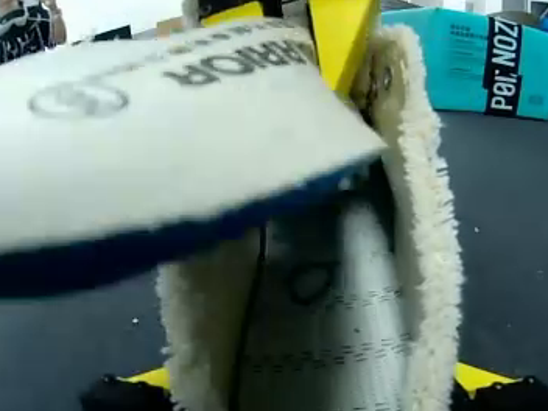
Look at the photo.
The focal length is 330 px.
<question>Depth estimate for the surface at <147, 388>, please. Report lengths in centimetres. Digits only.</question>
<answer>6.9</answer>
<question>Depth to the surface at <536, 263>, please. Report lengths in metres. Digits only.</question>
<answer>0.137</answer>
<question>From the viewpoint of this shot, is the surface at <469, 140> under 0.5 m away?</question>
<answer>Yep</answer>
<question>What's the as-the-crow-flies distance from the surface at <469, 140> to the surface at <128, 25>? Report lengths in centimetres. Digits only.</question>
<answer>319.9</answer>
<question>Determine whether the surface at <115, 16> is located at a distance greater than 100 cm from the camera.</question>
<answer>Yep</answer>
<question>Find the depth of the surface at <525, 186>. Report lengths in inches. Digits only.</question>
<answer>8.2</answer>
